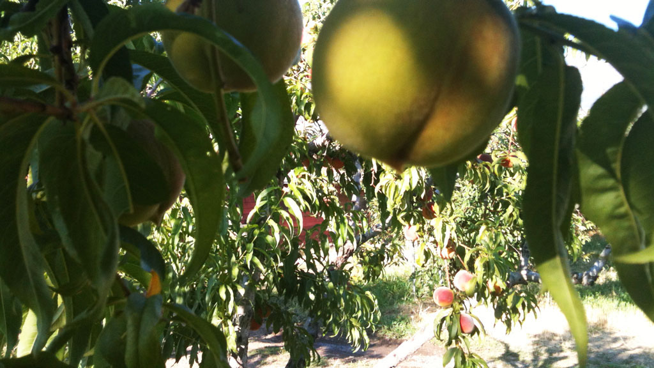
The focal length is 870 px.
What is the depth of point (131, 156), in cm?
43.6
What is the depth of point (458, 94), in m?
0.332
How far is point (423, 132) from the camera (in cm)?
33.9
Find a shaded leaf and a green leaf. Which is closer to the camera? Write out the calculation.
Shaded leaf: at (196, 176), depth: about 41.7 cm
Green leaf: at (554, 186), depth: about 35.8 cm
Compare the depths: 35.8 < 41.7
Closer to the camera: green leaf
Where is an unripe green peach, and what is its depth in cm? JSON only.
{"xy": [167, 169], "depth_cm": 46.9}
